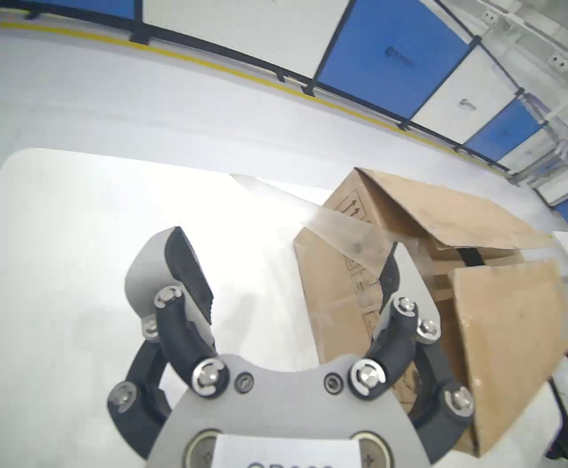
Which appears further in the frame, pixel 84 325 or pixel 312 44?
pixel 312 44

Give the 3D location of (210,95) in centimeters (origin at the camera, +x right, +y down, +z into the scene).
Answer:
(-57.4, -100.4, 148.9)

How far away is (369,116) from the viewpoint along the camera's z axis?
2542 millimetres

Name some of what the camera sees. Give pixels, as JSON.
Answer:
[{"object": "box", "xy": [443, 247]}]

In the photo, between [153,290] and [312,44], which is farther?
[312,44]

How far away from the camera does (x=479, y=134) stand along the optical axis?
10.368 ft

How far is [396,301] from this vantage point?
85mm

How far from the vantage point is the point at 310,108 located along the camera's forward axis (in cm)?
201.3

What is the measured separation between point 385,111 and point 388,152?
0.746m

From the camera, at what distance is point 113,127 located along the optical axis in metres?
1.028

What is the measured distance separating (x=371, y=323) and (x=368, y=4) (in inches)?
98.98

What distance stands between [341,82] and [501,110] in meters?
2.653

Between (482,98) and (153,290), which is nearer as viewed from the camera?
(153,290)

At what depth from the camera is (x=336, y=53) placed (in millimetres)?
1914

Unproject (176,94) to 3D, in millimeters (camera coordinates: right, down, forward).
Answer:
(-745, -920, 1348)

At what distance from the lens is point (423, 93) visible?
96.45 inches

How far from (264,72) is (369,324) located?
2.398 meters

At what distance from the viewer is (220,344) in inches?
9.09
